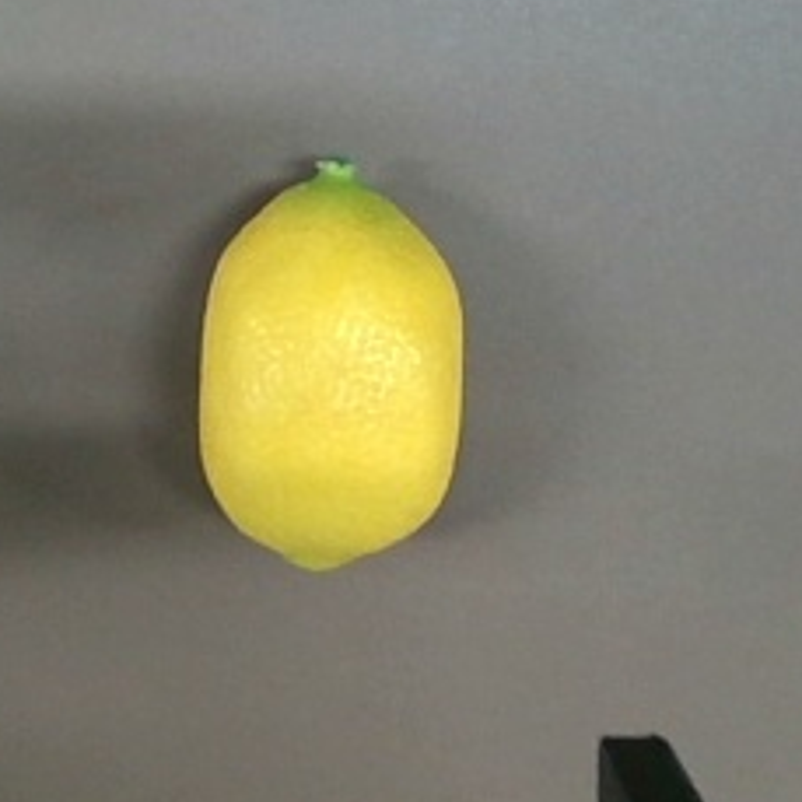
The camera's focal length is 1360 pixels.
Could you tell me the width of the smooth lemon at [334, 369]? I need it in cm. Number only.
5.9

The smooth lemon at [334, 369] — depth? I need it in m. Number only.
0.289

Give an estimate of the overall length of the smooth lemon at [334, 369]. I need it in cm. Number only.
9.6

